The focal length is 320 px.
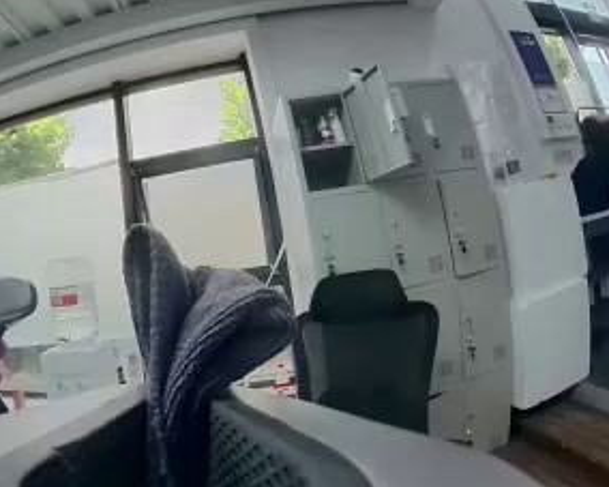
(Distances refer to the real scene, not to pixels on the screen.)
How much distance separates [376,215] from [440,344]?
634 millimetres

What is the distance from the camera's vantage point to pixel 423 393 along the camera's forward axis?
3.712 ft

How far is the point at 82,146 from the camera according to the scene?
6.347 feet

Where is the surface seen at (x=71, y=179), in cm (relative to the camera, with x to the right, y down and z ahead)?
(-164.3, -47.0, 189.8)

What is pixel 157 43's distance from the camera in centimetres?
179.9

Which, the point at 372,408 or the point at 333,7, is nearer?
the point at 372,408

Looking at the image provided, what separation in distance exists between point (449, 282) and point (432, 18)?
197.9cm

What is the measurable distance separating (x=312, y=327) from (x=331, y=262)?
0.905 feet

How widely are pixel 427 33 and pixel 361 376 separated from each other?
233.3 centimetres

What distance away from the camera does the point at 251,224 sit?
2.232 metres

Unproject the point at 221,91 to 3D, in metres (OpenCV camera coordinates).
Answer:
(-0.553, -1.138, 2.231)

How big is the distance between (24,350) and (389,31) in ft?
11.319

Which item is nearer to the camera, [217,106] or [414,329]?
[414,329]

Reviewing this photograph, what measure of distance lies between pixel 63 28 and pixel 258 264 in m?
2.201

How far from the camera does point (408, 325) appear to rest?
1223mm

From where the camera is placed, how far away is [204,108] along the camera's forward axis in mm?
2192

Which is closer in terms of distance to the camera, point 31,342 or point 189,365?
point 189,365

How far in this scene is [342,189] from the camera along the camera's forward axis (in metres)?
1.463

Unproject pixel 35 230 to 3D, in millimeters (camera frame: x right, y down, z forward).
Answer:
(-1920, -73, 1809)

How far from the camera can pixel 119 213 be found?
1.957m

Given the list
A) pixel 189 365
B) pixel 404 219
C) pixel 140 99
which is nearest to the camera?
pixel 189 365

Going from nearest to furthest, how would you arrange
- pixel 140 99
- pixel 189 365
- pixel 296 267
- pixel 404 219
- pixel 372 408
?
pixel 189 365
pixel 372 408
pixel 404 219
pixel 296 267
pixel 140 99

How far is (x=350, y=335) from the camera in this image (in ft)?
4.256
